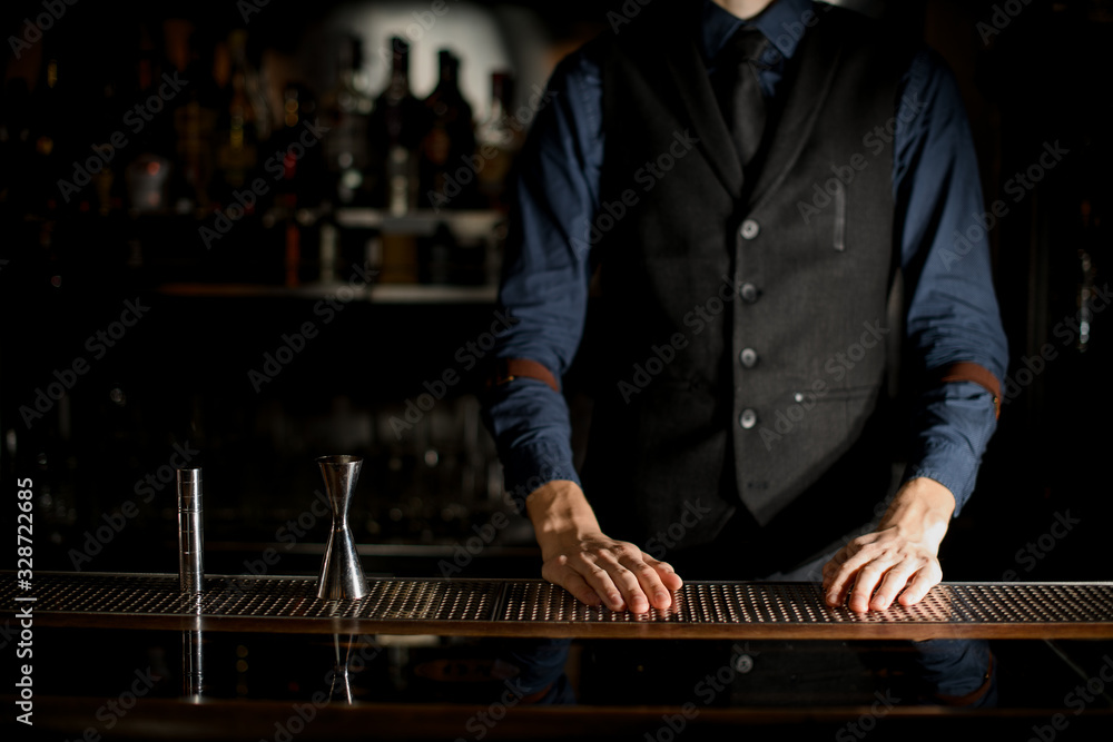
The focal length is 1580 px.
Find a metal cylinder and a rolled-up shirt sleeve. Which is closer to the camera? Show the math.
Metal cylinder: pixel (190, 532), depth ≈ 135.2 cm
Rolled-up shirt sleeve: pixel (944, 279), depth ≈ 161.3 cm
Comparison: 135.2 < 161.3
Answer: metal cylinder
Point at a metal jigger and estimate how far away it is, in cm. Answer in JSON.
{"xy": [341, 533], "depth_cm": 133.9}
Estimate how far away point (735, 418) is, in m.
1.616
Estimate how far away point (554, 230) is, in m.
1.691
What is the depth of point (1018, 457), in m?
2.176
